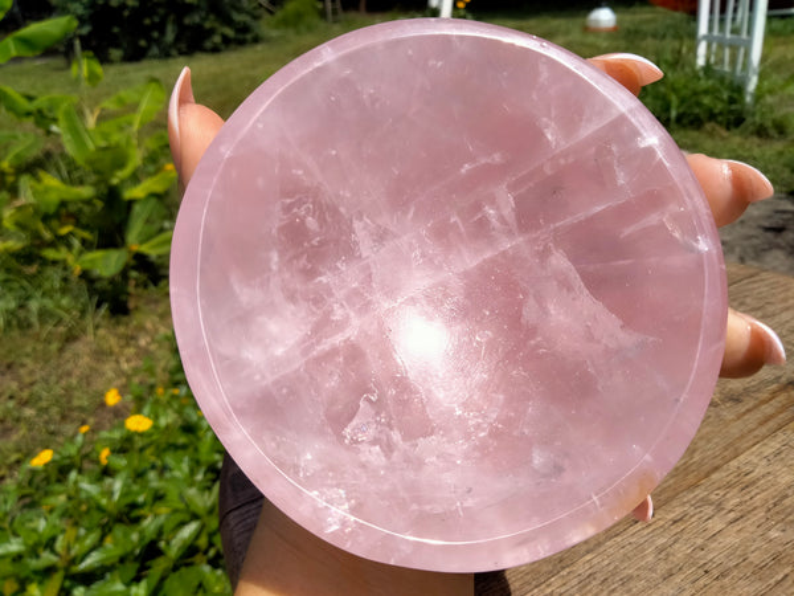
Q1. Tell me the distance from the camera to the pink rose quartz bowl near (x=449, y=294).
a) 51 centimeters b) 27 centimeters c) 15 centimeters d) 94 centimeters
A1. b)

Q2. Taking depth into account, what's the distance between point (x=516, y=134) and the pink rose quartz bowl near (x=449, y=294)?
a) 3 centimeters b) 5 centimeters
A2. b)

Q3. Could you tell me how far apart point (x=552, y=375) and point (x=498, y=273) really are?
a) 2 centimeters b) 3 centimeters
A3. b)

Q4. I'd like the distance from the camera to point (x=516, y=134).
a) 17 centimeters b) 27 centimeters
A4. b)

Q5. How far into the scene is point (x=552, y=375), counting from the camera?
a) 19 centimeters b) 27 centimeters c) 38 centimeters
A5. b)

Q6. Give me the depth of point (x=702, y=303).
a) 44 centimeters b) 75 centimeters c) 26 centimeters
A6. c)

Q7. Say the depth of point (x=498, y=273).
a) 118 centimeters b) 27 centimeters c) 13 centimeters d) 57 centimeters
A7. b)

